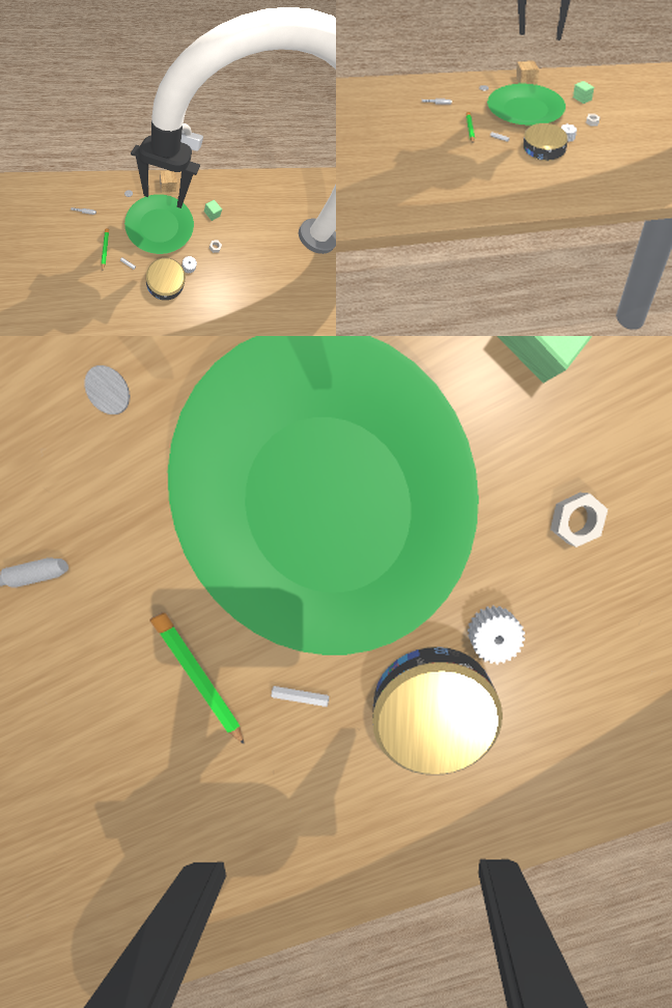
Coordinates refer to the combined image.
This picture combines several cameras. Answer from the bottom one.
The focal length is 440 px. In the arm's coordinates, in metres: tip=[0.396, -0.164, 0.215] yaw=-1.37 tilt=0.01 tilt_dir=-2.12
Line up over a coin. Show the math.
Coin: at (107, 389)
Going straight down, the gripper lands at: (374, 620)
Offset right in the picture ≈ -0.138 m
Offset up in the picture ≈ 0.124 m
Picture right, in the arm's axes = (cos(yaw), sin(yaw)) = (cos(-1.37), sin(-1.37)) = (0.199, -0.980)
Picture up, in the arm's axes = (-sin(yaw), cos(yaw)) = (0.980, 0.199)
Move = offset right * picture right + offset up * picture up = -0.138 * (0.199, -0.980) + 0.124 * (0.980, 0.199) = (0.094, 0.160) m
Goal = tip + move = (0.396, -0.164) + (0.094, 0.160) = (0.490, -0.004) m
Length of the move = sqrt(0.094^2 + 0.160^2) = 0.186 m
Lined up before moving (within 0.02 m)? 0.186 >= 0.02, so no
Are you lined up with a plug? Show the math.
Plug: at (20, 576)
Going straight down, the gripper lands at: (374, 620)
Offset right in the picture ≈ -0.210 m
Offset up in the picture ≈ 0.028 m
Picture right, in the arm's axes = (cos(yaw), sin(yaw)) = (cos(-1.37), sin(-1.37)) = (0.199, -0.980)
Picture up, in the arm's axes = (-sin(yaw), cos(yaw)) = (0.980, 0.199)
Move = offset right * picture right + offset up * picture up = -0.210 * (0.199, -0.980) + 0.028 * (0.980, 0.199) = (-0.014, 0.211) m
Goal = tip + move = (0.396, -0.164) + (-0.014, 0.211) = (0.382, 0.047) m
Length of the move = sqrt((-0.014)^2 + 0.211^2) = 0.211 m
Lined up (within 0.02 m)? 0.211 >= 0.02, so no
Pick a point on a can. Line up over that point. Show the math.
Can: at (436, 711)
Going straight down, the gripper lands at: (374, 620)
Offset right in the picture ≈ 0.038 m
Offset up in the picture ≈ -0.054 m
Picture right, in the arm's axes = (cos(yaw), sin(yaw)) = (cos(-1.37), sin(-1.37)) = (0.199, -0.980)
Picture up, in the arm's axes = (-sin(yaw), cos(yaw)) = (0.980, 0.199)
Move = offset right * picture right + offset up * picture up = 0.038 * (0.199, -0.980) + (-0.054) * (0.980, 0.199) = (-0.045, -0.048) m
Goal = tip + move = (0.396, -0.164) + (-0.045, -0.048) = (0.351, -0.212) m
Length of the move = sqrt((-0.045)^2 + (-0.048)^2) = 0.066 m
Lined up before moving (within 0.02 m)? 0.066 >= 0.02, so no
